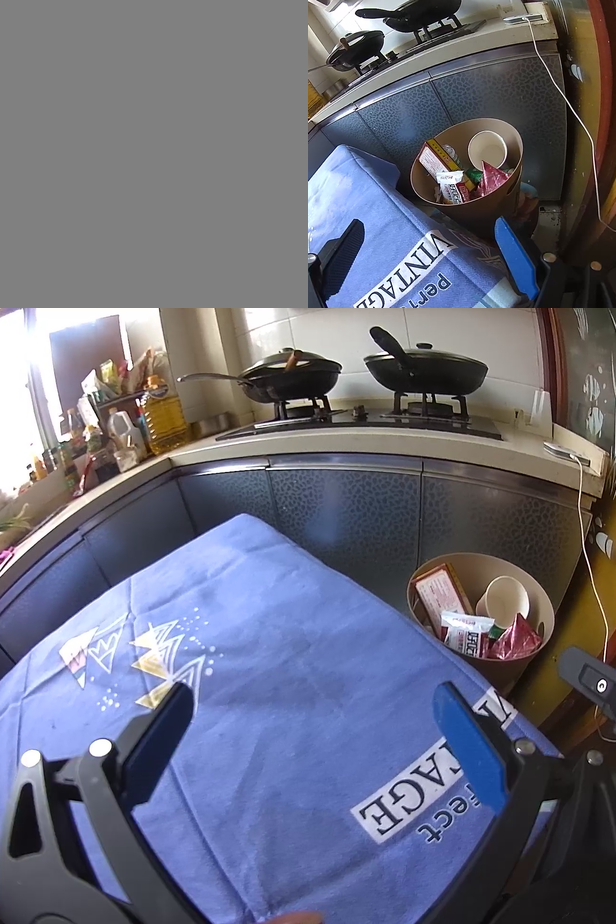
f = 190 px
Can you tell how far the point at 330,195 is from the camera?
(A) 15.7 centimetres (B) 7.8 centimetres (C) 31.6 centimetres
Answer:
(C) 31.6 centimetres
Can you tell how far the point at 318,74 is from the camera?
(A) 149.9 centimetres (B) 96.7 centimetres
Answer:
(B) 96.7 centimetres
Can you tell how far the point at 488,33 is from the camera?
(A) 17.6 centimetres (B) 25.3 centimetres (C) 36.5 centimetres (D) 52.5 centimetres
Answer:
(C) 36.5 centimetres
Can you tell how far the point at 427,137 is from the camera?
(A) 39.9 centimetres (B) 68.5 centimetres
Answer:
(B) 68.5 centimetres
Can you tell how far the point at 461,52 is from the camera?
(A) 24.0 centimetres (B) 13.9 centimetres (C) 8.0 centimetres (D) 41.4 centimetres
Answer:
(D) 41.4 centimetres
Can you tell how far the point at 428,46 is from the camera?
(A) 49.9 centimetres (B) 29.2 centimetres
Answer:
(A) 49.9 centimetres
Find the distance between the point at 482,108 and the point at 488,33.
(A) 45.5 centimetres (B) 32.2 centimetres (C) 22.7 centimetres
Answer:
(C) 22.7 centimetres
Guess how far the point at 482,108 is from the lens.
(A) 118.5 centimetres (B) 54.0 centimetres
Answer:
(B) 54.0 centimetres
